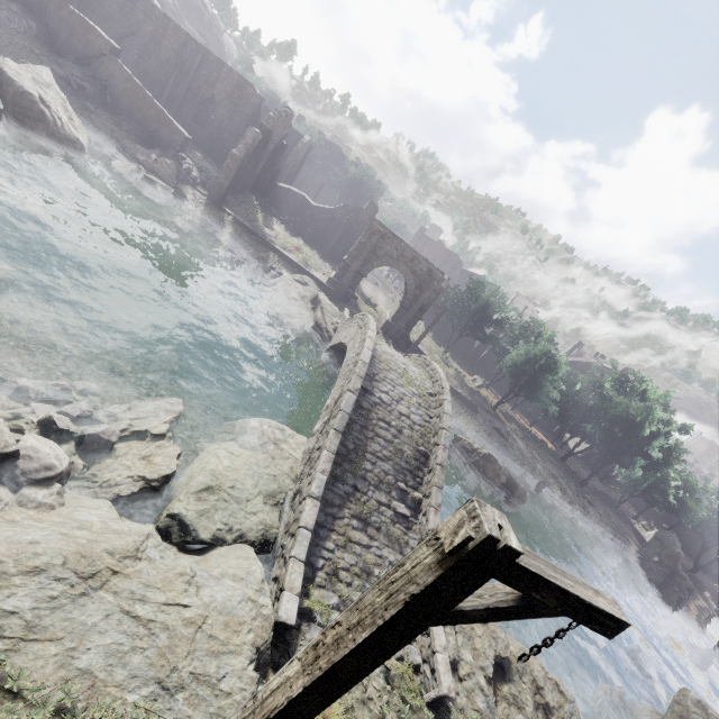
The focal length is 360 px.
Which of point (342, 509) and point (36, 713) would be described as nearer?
point (36, 713)

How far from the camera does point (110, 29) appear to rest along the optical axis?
30344mm

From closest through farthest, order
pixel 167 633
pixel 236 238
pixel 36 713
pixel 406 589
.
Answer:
pixel 406 589 → pixel 36 713 → pixel 167 633 → pixel 236 238

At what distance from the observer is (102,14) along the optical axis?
30.0 meters

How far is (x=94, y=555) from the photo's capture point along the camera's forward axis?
5.27 metres

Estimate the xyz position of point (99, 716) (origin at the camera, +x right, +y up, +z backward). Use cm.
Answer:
(-292, -400, -404)

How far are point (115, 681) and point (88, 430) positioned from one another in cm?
462

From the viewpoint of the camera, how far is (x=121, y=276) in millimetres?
15242

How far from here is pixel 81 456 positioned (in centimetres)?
712

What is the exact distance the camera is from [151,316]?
14.3 meters

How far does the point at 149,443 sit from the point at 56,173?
17.0 meters

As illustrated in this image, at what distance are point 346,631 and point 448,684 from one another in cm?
687

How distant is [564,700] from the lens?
9531 millimetres

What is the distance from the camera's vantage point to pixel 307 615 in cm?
723

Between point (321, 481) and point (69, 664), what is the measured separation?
5306mm

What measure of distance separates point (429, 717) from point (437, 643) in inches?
47.2

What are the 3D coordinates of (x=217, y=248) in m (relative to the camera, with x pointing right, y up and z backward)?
(-9.02, 7.02, -22.81)

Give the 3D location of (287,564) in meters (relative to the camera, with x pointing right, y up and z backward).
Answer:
(-1.48, -4.18, -7.34)

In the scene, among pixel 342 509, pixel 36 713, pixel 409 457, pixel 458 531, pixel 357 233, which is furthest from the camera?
pixel 357 233

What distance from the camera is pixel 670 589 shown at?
36156 mm

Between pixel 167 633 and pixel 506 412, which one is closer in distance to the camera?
pixel 167 633

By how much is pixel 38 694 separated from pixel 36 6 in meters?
37.0

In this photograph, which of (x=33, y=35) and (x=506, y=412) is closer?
(x=33, y=35)
